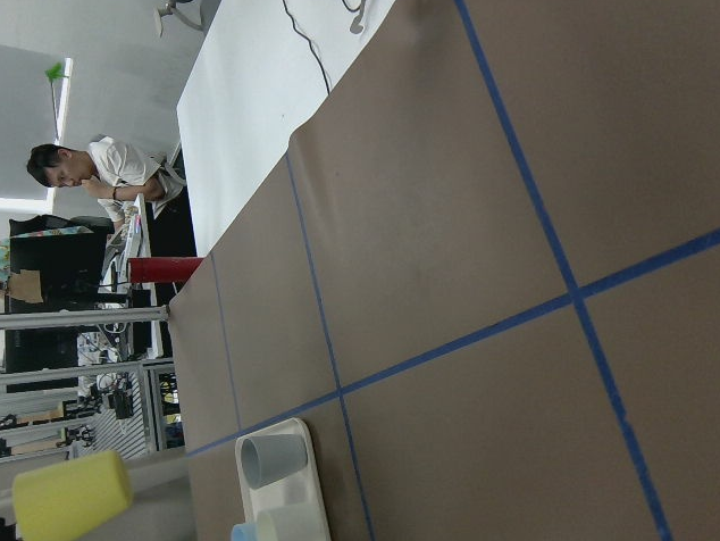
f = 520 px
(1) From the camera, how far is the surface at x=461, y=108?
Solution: 55 centimetres.
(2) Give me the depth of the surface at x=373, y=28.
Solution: 86 centimetres.
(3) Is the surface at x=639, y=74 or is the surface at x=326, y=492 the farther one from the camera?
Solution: The surface at x=326, y=492.
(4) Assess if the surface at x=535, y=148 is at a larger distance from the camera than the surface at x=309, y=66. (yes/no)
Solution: No.
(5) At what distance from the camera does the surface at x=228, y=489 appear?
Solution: 103 centimetres.
